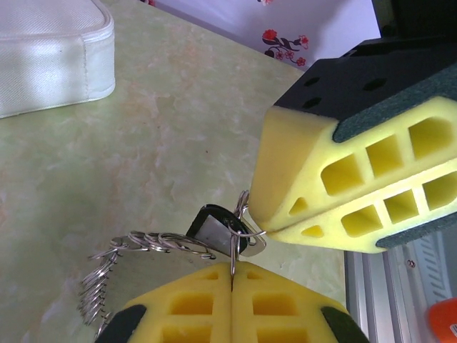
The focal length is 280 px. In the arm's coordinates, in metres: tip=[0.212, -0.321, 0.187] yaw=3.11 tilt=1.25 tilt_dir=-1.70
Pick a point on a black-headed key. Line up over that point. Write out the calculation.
Black-headed key: pixel (211, 217)
Spot straight below the gripper: below the image
Offset right in the image ≈ -0.012 m
Offset up in the image ≈ 0.003 m
Image right, in the arm's axes = (cos(yaw), sin(yaw)) = (cos(3.11), sin(3.11)) = (-1.000, 0.032)
Image up, in the arm's axes = (-sin(yaw), cos(yaw)) = (-0.032, -1.000)
Move = offset right × image right + offset up × image up = -0.012 × (-1.000, 0.032) + 0.003 × (-0.032, -1.000) = (0.012, -0.003) m
Target = tip + move = (0.212, -0.321) + (0.012, -0.003) = (0.224, -0.324) m
Distance to move = √(0.012² + (-0.003)²) = 0.012 m
Lined up before the move (within 0.02 m)? 0.012 < 0.02, so yes
